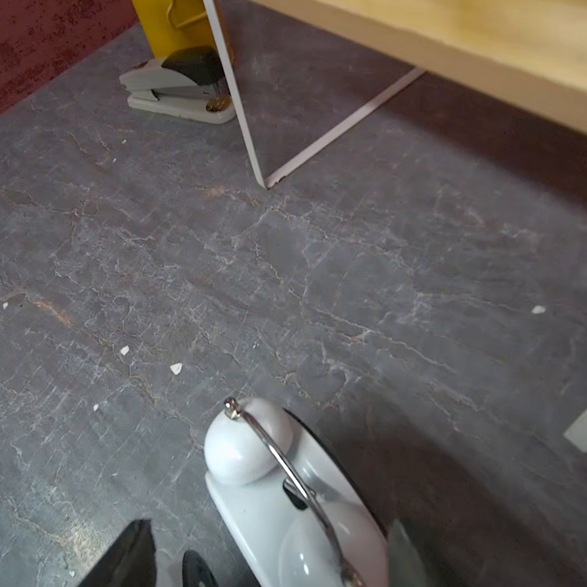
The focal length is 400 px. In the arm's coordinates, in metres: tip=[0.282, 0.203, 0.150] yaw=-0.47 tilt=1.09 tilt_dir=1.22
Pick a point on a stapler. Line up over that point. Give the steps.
Stapler: at (179, 84)
Going straight down, the gripper lands at: (294, 561)
Offset right in the picture ≈ -0.119 m
Offset up in the picture ≈ 0.414 m
Picture right, in the arm's axes = (cos(yaw), sin(yaw)) = (cos(-0.47), sin(-0.47)) = (0.892, -0.453)
Picture up, in the arm's axes = (-sin(yaw), cos(yaw)) = (0.453, 0.892)
Move = offset right × picture right + offset up × picture up = -0.119 × (0.892, -0.453) + 0.414 × (0.453, 0.892) = (0.081, 0.423) m
Goal = tip + move = (0.282, 0.203) + (0.081, 0.423) = (0.363, 0.626) m
Distance to move = √(0.081² + 0.423²) = 0.431 m
Lined up before moving (within 0.02 m)? 0.431 ≥ 0.02, so no
